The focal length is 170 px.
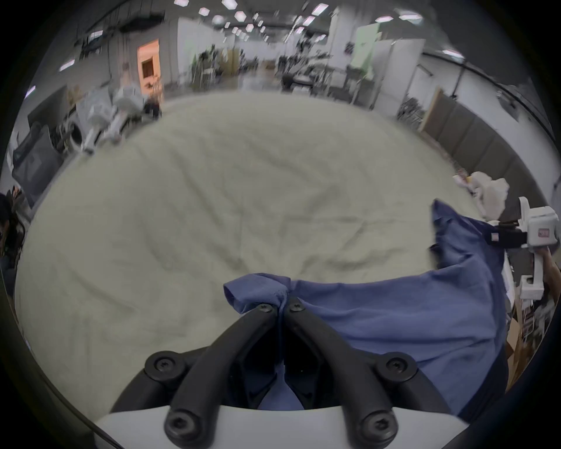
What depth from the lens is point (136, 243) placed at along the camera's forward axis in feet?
0.492

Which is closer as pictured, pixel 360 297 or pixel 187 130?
pixel 360 297

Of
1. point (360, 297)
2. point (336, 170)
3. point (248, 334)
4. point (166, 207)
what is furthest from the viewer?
point (336, 170)

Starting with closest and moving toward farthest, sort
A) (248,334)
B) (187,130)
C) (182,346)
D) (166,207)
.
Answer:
(248,334)
(182,346)
(166,207)
(187,130)

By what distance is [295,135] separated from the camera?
32.4 centimetres

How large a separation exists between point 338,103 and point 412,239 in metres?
0.764

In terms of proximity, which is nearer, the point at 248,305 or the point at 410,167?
the point at 248,305

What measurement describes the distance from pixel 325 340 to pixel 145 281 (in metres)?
0.176

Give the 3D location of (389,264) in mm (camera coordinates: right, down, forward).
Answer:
(130, 48, 168)

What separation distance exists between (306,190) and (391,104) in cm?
307.9

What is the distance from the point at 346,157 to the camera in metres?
0.292

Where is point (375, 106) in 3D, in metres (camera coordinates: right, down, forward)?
(1.832, -2.285, 2.322)

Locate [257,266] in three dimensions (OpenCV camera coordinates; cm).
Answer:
(-2.3, 4.0, 15.5)

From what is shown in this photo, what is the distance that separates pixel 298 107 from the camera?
47.9cm

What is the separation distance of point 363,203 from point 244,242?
17.4cm

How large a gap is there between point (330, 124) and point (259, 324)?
491 mm

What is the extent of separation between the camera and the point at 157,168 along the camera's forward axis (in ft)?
0.755

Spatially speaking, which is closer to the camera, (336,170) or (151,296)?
(151,296)

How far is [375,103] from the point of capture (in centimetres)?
229.7

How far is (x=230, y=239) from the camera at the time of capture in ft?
0.553

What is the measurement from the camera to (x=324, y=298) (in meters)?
0.140

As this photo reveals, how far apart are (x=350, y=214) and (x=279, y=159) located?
0.144 meters

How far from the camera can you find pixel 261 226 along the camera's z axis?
7.13 inches
